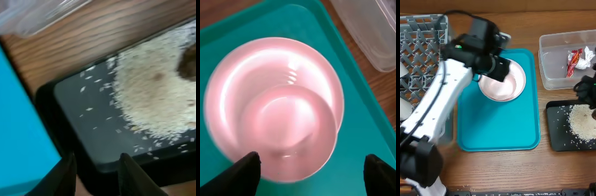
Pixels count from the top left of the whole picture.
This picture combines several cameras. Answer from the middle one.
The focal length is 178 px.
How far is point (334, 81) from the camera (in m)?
0.261
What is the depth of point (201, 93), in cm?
24.6
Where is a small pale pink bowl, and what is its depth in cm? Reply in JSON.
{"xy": [288, 128], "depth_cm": 25.9}
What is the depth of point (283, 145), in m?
0.257
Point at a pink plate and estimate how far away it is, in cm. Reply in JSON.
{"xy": [242, 76], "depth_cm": 24.4}
